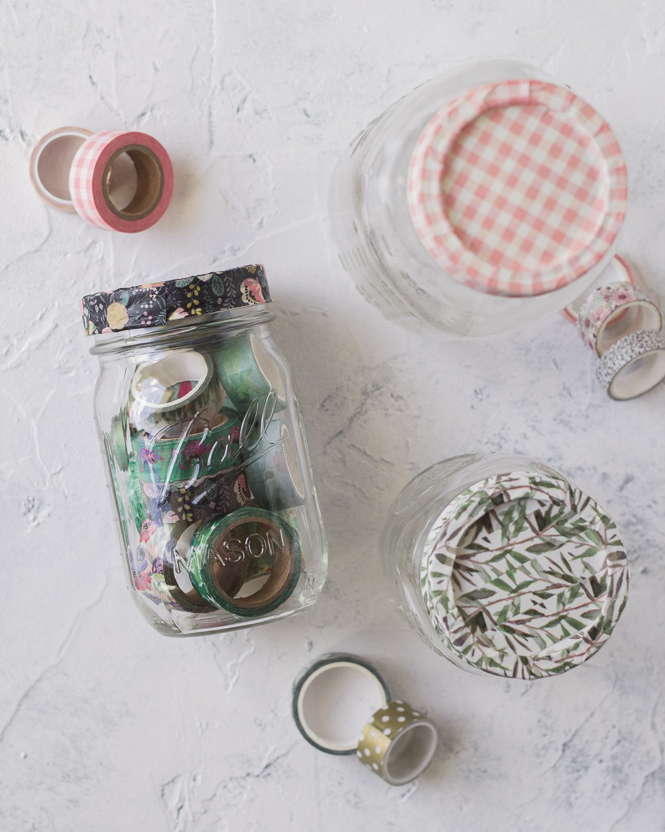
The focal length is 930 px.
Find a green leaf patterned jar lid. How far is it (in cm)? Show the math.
Location: (523, 577)
Edge pixels: (422, 553), (627, 598)
Apparent span = sqrt((627 - 422)^2 + (598 - 553)^2) = 210 px
Real span ≈ 7.4 cm
Distance from the camera = focal length * real span / apparent span = 930 * 7.4 / 210 = 32.8 cm
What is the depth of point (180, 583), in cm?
35.5
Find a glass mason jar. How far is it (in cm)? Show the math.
Location: (204, 452)
Edge pixels: (172, 280), (239, 625)
Apparent span = sqrt((239 - 172)^2 + (625 - 280)^2) = 351 px
Real span ≈ 13.3 cm
Distance from the camera = focal length * real span / apparent span = 930 * 13.3 / 351 = 35.2 cm
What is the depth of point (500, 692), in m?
0.42
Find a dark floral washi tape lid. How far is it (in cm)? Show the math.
Location: (174, 299)
Edge pixels: (84, 316), (267, 281)
Apparent span = sqrt((267 - 84)^2 + (316 - 281)^2) = 186 px
Real span ≈ 6.6 cm
Distance from the camera = focal length * real span / apparent span = 930 * 6.6 / 186 = 33.0 cm
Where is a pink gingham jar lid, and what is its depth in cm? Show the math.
Location: (516, 188)
Edge pixels: (408, 203), (624, 171)
Apparent span = sqrt((624 - 408)^2 + (203 - 171)^2) = 218 px
Real span ≈ 7.3 cm
Distance from the camera = focal length * real span / apparent span = 930 * 7.3 / 218 = 31.1 cm
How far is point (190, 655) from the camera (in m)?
0.42
